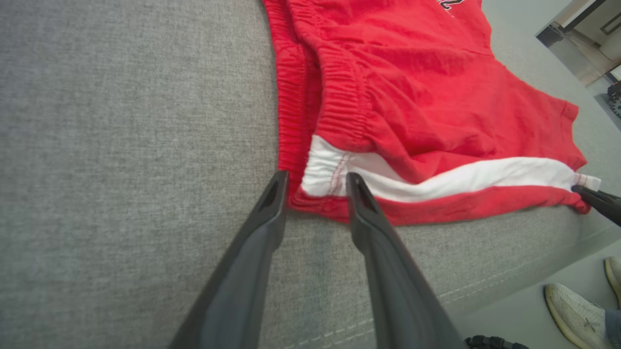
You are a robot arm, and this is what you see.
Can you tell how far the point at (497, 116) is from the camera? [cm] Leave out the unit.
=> 18.4
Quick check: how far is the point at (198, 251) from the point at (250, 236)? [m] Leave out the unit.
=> 0.036
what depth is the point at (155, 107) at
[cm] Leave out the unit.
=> 10.4
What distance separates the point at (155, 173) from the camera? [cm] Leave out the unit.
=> 9.5
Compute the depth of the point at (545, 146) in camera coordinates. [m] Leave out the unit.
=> 0.196
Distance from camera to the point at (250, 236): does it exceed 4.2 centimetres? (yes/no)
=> Yes.
